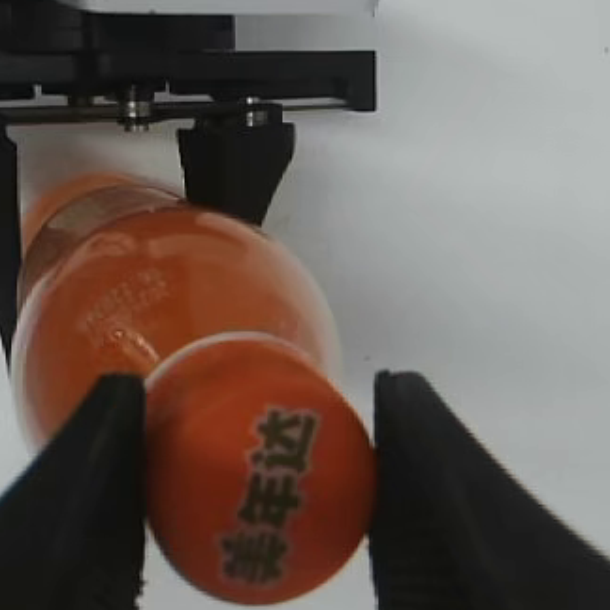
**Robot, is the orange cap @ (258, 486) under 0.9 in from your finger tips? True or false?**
true

